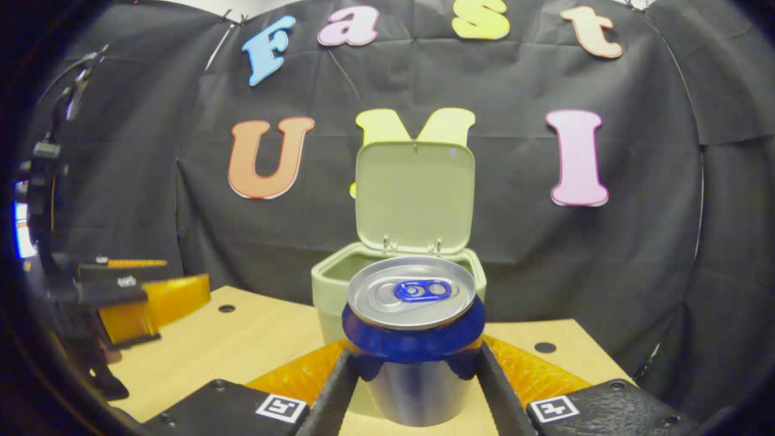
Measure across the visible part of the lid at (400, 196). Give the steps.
Real size ≈ 18.9 cm
Opposite edges: (357, 195), (473, 199)
Size in pixels = √((473 − 357)² + (199 − 195)²) = 116 px
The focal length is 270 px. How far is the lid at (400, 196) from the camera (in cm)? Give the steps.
Distance from the camera = focal length × real size ÷ size in pixels = 270 × 18.9 ÷ 116 = 44.0 cm
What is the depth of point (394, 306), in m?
0.106
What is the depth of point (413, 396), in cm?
10.1
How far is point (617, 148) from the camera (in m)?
0.589
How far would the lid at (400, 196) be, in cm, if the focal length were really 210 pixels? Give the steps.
Distance from the camera = focal length × real size ÷ size in pixels = 210 × 18.9 ÷ 116 = 34.2 cm
